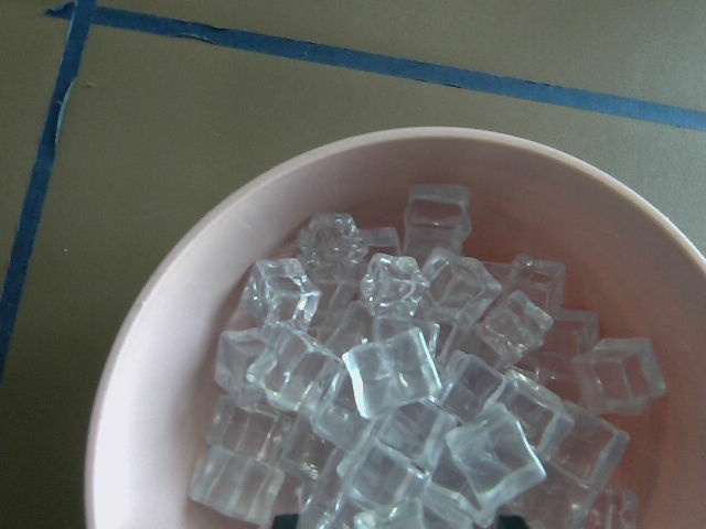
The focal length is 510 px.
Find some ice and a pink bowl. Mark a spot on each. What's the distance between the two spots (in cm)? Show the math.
Ice: pixel (393, 371), depth ≈ 16.5 cm
Pink bowl: pixel (545, 204), depth ≈ 17.8 cm
Gap in the image plane ≈ 7.8 cm
Depth gap = 17.8 - 16.5 = 1.3 cm
Straight-line distance = √(gap in the image plane² + depth gap²) = √(7.8² + 1.3²) = 7.9 cm
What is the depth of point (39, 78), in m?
0.25
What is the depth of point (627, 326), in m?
0.19
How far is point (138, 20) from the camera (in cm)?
25.9
